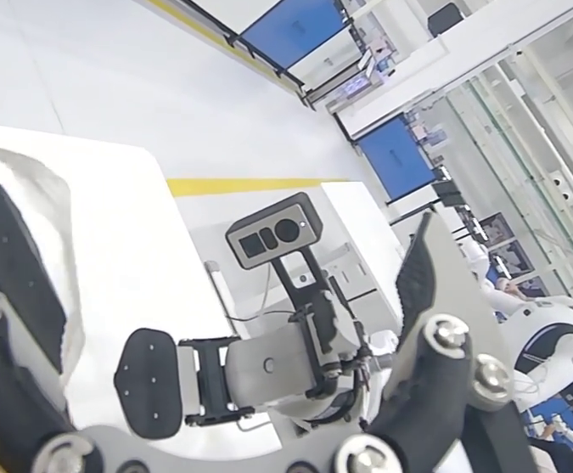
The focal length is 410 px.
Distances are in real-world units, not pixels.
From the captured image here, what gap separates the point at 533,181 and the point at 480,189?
70.0 cm

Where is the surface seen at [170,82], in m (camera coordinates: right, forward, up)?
(-0.701, 2.348, 0.945)

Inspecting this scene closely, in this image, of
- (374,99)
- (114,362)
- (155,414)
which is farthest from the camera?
(374,99)

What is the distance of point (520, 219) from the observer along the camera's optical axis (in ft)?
21.045

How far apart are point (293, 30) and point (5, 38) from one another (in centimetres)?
343.3

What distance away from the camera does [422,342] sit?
0.083 meters

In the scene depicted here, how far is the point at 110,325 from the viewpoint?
16.79 inches

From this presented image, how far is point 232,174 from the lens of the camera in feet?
8.446

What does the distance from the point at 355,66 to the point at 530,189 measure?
10.307 feet

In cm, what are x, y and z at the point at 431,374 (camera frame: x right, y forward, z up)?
(2.5, 7.8, -2.4)

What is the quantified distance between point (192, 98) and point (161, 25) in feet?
1.998

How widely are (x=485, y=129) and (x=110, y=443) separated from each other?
726.5cm

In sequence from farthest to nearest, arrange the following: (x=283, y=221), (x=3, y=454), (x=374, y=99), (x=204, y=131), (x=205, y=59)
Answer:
(x=374, y=99) → (x=205, y=59) → (x=204, y=131) → (x=283, y=221) → (x=3, y=454)

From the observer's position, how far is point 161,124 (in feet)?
6.736

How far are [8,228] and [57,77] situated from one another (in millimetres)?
1730

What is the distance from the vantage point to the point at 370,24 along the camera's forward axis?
5511 mm

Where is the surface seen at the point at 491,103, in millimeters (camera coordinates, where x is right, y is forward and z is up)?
(3064, 6419, 2014)

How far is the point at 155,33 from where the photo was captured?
245.1cm

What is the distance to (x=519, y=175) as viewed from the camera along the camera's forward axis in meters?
6.372

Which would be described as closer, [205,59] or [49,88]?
[49,88]

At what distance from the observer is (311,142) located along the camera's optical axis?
480.5 centimetres

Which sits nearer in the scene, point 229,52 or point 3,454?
point 3,454

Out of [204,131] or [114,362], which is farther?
[204,131]
